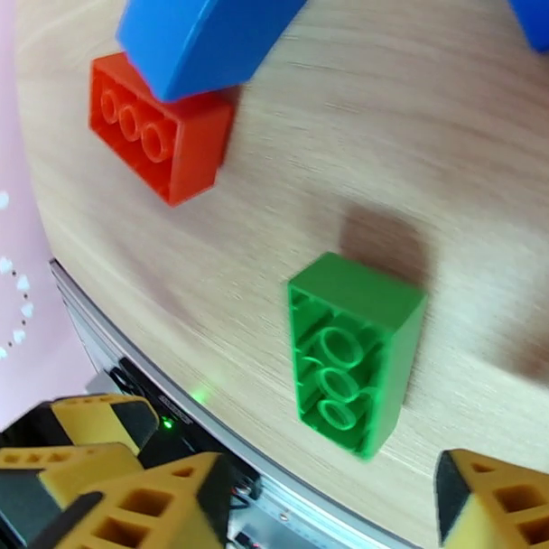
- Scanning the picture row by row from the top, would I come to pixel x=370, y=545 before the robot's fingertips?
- No.
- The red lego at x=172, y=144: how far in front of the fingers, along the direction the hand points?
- About 1.9 inches.
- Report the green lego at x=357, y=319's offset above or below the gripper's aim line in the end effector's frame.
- Up: 1.4 inches.
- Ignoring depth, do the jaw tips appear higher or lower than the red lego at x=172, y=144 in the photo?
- Lower.
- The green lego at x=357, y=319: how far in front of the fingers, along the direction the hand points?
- About 0.8 inches.
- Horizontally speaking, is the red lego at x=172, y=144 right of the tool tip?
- No.
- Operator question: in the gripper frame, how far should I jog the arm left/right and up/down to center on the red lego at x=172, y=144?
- Left: 1.9 inches, up: 3.0 inches.
